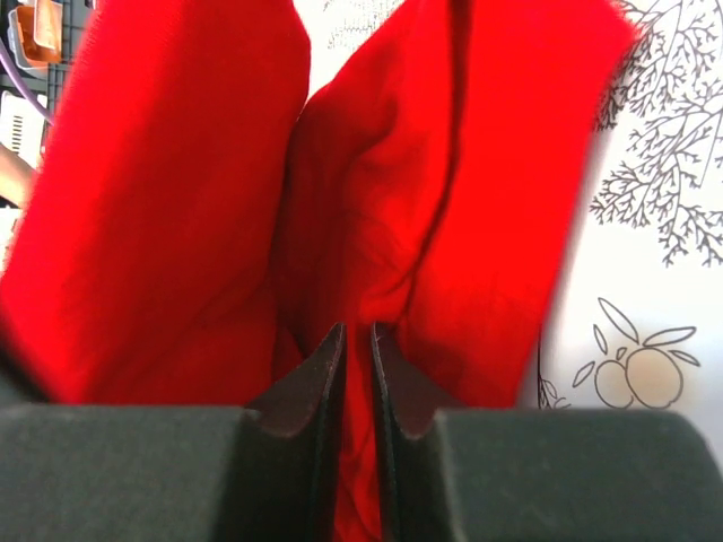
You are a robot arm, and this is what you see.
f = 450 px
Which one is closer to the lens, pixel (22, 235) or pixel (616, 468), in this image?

pixel (616, 468)

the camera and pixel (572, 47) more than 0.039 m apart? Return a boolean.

True

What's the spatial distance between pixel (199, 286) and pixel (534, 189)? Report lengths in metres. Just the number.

0.081

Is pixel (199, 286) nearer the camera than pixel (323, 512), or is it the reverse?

pixel (323, 512)

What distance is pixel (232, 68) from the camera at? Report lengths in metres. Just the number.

0.099

